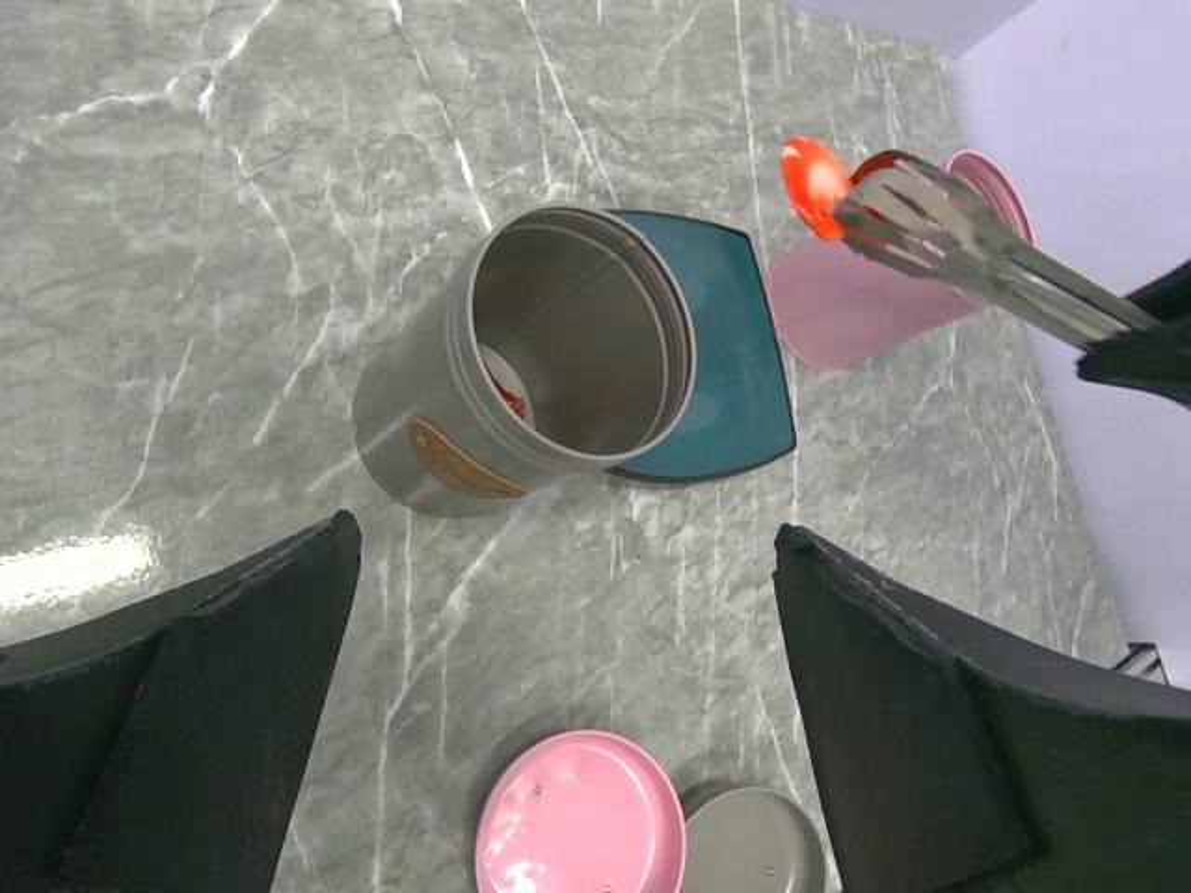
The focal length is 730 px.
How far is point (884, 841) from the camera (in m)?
0.092
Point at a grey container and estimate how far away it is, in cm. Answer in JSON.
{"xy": [564, 298], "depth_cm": 35.7}
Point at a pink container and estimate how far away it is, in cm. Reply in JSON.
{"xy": [842, 307], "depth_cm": 52.7}
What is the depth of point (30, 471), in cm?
30.5
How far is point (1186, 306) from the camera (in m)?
0.329
